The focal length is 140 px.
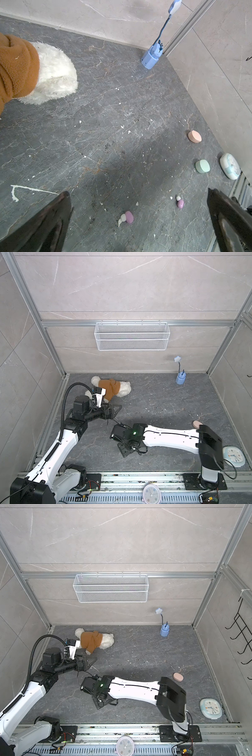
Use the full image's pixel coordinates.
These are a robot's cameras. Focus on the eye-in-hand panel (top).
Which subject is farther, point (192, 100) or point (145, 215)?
point (192, 100)

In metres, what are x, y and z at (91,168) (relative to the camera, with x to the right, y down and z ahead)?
(-0.070, 0.082, 0.312)

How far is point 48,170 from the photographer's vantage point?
0.274m

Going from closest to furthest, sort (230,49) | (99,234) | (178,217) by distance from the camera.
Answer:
1. (99,234)
2. (178,217)
3. (230,49)

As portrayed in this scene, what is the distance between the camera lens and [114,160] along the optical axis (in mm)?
346

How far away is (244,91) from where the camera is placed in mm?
589

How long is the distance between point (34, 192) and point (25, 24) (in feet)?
1.270

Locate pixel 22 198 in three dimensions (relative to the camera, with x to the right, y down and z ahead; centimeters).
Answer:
(-15.7, 10.4, 24.3)

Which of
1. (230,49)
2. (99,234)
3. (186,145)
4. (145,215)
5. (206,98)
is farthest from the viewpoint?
(206,98)

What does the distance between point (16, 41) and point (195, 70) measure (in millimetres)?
775

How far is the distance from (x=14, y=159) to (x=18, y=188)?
4.4 centimetres

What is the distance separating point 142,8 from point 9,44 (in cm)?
50.1

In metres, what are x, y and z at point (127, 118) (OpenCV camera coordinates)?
(0.006, -0.023, 0.425)

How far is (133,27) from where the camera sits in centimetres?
58.4

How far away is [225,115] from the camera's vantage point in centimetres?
67.1

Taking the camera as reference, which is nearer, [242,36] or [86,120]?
[86,120]

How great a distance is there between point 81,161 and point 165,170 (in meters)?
0.239

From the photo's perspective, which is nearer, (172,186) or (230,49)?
(172,186)

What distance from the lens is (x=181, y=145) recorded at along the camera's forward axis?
503 millimetres

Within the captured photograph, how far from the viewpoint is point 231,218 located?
0.069m

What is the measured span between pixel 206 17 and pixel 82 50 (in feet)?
2.108

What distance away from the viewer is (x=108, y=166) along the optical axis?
332 mm

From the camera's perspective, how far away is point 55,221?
3.31 inches
